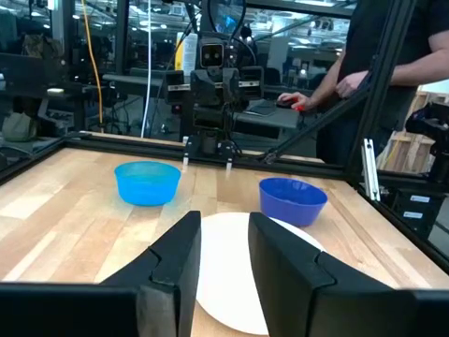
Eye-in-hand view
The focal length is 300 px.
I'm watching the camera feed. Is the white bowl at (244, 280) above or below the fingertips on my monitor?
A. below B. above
A
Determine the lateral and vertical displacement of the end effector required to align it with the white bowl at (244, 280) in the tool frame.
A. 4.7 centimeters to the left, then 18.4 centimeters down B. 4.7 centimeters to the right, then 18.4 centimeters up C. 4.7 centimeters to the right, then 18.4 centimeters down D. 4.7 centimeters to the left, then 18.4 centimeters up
C
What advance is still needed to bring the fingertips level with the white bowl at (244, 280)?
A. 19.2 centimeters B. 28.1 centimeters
A
